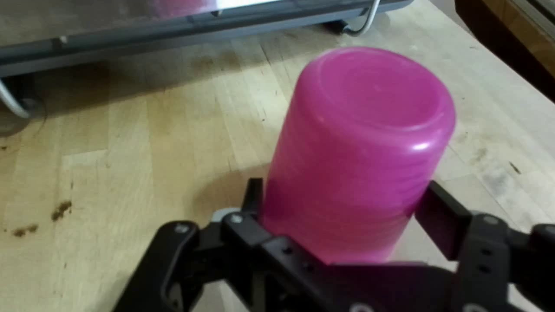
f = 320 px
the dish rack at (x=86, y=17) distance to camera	15.6 cm.
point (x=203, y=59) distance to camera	25.2 cm.
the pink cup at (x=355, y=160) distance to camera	10.5 cm.
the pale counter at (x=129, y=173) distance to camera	18.0 cm.
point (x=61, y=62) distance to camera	17.5 cm.
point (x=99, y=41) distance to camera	18.1 cm.
